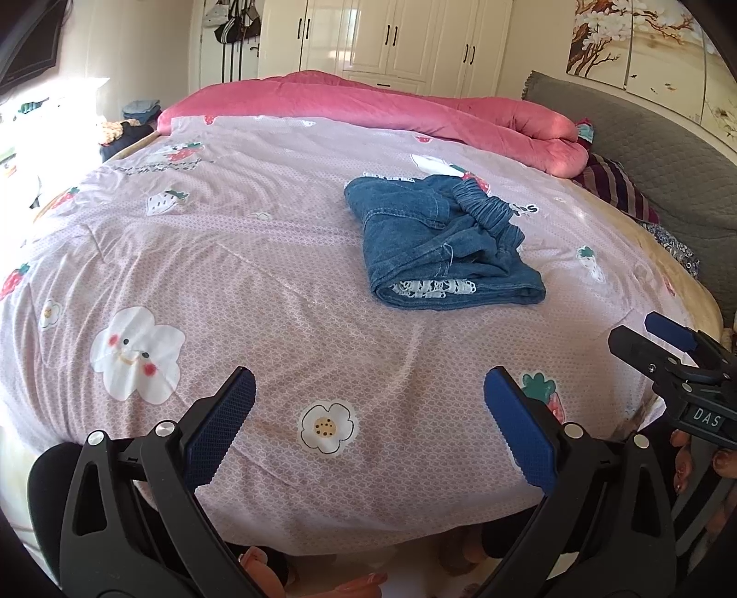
Give the depth of the spot at pixel x=489, y=399 relative to the camera. Use centimeters. Answer: 10.4
Give the depth of the spot at pixel x=227, y=180 relative to the camera. Use centimeters. Answer: 35.5
Give the depth of the spot at pixel x=129, y=299 relative to the camera. Use centimeters. Answer: 17.5
Give the depth of the spot at pixel x=320, y=66 relative to the camera. Use centimeters. Answer: 195.2
Give the depth of the spot at pixel x=529, y=503 relative to the camera. Use centimeters. Answer: 12.8
